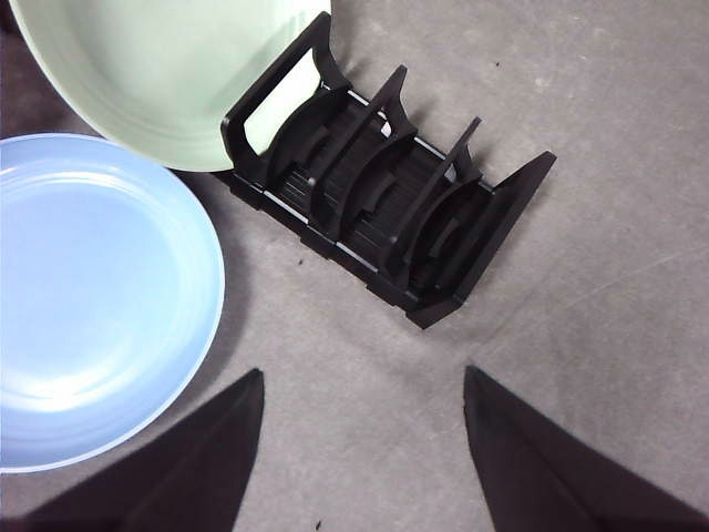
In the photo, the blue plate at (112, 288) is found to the left of the gripper.
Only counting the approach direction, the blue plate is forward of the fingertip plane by 18 centimetres.
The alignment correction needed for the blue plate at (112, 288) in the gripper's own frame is 16 centimetres left and 6 centimetres down.
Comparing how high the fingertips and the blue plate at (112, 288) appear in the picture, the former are lower.
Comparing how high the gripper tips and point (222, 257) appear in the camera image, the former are lower.
